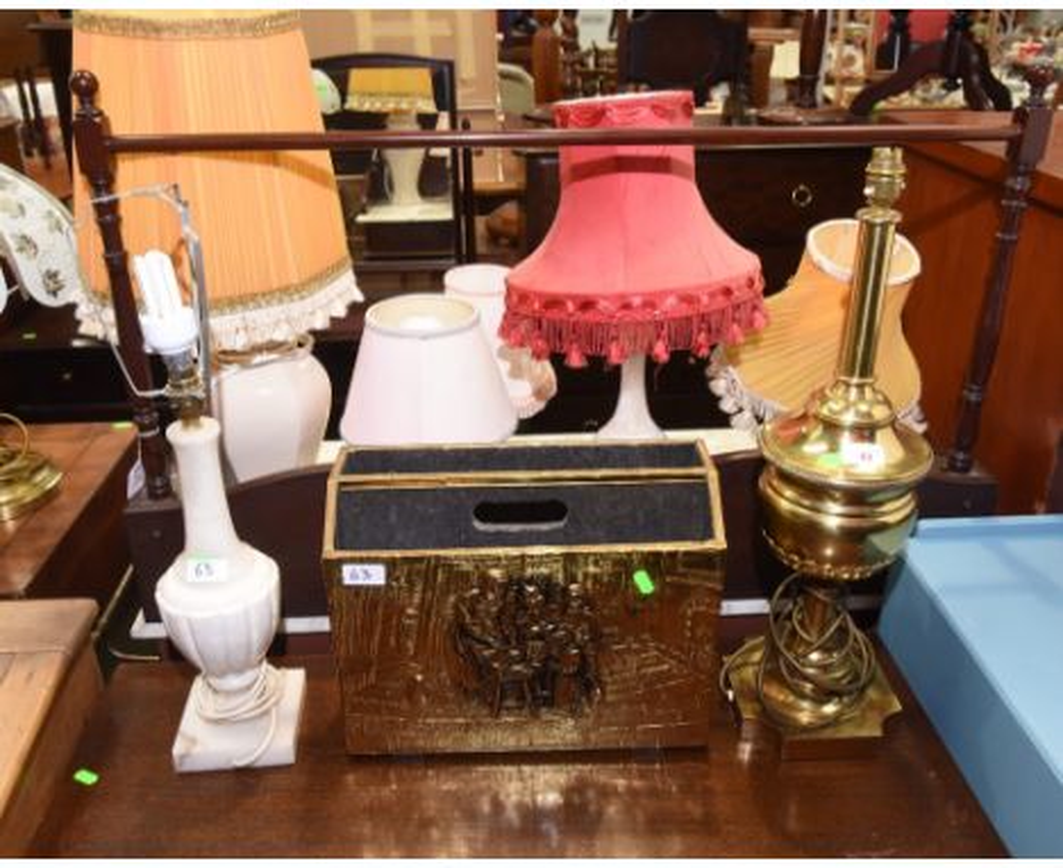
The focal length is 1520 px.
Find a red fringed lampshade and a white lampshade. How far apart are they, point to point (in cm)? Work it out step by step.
Red fringed lampshade: pixel (632, 251), depth: about 164.2 cm
White lampshade: pixel (425, 378), depth: about 167.1 cm
Difference in the image plane: about 26.4 cm
Depth difference = 167.1 - 164.2 = 2.9 cm
Straight-line distance = sqrt(difference in the image plane^2 + depth difference^2) = sqrt(26.4^2 + 2.9^2) = 26.6 cm
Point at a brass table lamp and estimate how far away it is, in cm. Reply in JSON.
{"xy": [836, 516], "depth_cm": 144.2}
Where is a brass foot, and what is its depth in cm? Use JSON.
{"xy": [807, 739], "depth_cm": 153.9}
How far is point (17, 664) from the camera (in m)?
1.570
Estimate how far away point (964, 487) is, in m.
1.704
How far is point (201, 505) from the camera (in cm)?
144.6
